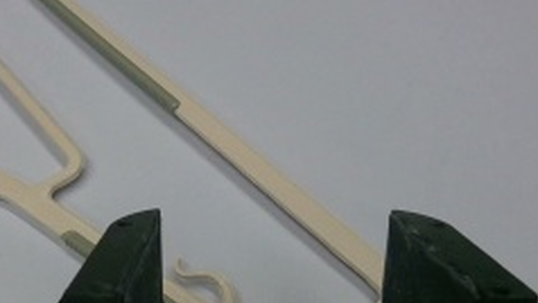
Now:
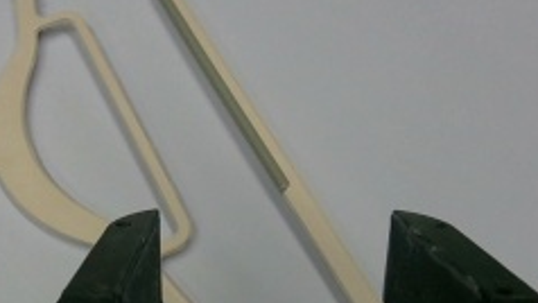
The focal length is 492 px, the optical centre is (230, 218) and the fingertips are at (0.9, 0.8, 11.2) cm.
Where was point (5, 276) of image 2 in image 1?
out of view
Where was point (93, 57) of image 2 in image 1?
out of view
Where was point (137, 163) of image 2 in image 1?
[23, 120]
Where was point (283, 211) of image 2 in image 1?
[174, 127]
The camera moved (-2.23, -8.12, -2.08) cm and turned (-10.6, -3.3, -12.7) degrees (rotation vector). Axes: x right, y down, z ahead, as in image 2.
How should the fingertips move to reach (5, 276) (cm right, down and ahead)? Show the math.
In image 1: out of view, so can't triangulate
Depth by eye ≈ 21.4 cm
Right of the camera = (x - centre x) × depth / focal length = (5 - 230) × 21.4 / 492 = -9.8 cm
Down from the camera = (y - centre y) × depth / focal length = (276 - 218) × 21.4 / 492 = 2.5 cm
Offset = (right, down, depth) - fingertips = (-9.8, 2.5, 21.4) - (0.9, 0.8, 11.2) = (-10.7, 1.7, 10.2) cm
If I closed now, would that point be between the fingertips? no
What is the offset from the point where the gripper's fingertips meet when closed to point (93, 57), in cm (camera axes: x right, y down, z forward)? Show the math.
In image 1: out of view, so can't triangulate
Depth by eye ≈ 26.6 cm
Right of the camera = (x - centre x) × depth / focal length = (93 - 230) × 26.6 / 492 = -7.4 cm
Down from the camera = (y - centre y) × depth / focal length = (57 - 218) × 26.6 / 492 = -8.7 cm
Offset = (right, down, depth) - fingertips = (-7.4, -8.7, 26.6) - (0.9, 0.8, 11.2) = (-8.3, -9.5, 15.4) cm
If I closed now, would that point be between the fingertips? no
